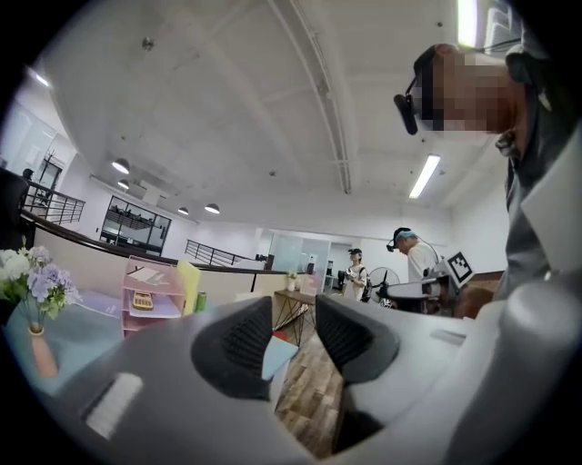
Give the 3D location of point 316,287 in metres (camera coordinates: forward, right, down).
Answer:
(2.152, 0.394, 0.961)

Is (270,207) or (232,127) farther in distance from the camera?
(270,207)

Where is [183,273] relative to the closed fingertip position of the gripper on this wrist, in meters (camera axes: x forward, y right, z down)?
(0.418, -0.521, 0.155)

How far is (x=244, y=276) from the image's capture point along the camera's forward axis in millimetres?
1357

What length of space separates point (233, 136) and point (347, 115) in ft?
8.16

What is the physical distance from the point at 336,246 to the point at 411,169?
3.99 metres

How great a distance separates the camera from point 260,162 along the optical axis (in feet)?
11.49

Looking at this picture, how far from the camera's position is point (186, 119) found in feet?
6.88

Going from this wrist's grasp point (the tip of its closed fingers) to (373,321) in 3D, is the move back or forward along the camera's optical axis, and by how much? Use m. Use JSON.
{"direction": "back", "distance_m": 0.053}

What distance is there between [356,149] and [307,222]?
2375mm

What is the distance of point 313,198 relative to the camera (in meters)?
4.22

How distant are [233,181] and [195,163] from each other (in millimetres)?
1448

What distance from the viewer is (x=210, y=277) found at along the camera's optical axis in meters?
1.00

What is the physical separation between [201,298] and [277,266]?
16.959 feet

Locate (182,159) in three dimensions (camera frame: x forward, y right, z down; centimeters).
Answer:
(345.4, -357.4, -229.6)

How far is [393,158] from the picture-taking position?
2.25 meters

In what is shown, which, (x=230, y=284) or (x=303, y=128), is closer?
(x=230, y=284)

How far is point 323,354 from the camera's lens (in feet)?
4.99

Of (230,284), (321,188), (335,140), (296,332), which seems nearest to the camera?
(230,284)

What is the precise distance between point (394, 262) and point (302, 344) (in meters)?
2.87

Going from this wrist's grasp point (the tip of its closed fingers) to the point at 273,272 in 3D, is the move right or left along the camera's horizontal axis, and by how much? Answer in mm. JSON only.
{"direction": "left", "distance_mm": 283}

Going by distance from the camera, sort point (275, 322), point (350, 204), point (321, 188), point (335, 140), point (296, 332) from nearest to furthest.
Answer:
1. point (275, 322)
2. point (296, 332)
3. point (335, 140)
4. point (350, 204)
5. point (321, 188)

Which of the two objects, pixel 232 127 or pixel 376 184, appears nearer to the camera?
pixel 232 127

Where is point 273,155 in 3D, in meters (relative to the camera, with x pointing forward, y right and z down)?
(3.185, -0.477, -1.868)

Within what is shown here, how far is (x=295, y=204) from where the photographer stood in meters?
4.39

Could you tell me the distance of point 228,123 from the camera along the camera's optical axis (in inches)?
90.80

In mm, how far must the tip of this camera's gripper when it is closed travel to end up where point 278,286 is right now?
2066
